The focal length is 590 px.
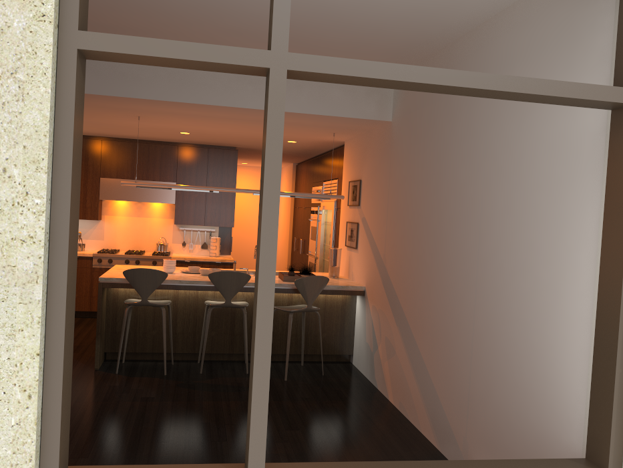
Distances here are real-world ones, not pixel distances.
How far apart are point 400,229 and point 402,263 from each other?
306mm

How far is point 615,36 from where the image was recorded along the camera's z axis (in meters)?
2.70

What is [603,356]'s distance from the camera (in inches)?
101

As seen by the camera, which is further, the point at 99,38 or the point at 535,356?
the point at 535,356

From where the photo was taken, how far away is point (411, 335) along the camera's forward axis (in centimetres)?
494

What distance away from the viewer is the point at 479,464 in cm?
250

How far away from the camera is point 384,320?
563cm

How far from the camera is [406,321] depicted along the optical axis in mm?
5064

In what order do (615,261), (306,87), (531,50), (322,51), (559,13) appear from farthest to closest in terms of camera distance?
(306,87) > (322,51) > (531,50) > (559,13) > (615,261)

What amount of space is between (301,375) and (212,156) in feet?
13.4

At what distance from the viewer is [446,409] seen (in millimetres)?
4216

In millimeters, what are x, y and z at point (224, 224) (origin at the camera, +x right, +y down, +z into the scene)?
(-1314, -147, 8958)

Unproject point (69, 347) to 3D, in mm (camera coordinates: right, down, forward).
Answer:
(-890, 418, 2173)

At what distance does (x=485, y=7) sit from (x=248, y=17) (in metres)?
1.59

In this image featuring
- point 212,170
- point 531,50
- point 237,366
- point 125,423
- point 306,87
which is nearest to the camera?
point 531,50

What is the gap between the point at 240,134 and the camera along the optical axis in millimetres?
7375

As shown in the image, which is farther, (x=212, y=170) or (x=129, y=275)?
(x=212, y=170)

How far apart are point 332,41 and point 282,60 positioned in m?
2.58

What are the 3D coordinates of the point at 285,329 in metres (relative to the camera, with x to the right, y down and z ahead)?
(-0.29, 1.04, 6.48)

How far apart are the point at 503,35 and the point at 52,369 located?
314cm

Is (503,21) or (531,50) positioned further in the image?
(503,21)

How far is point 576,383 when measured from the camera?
2.83 m

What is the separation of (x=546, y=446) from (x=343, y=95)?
3.64 meters
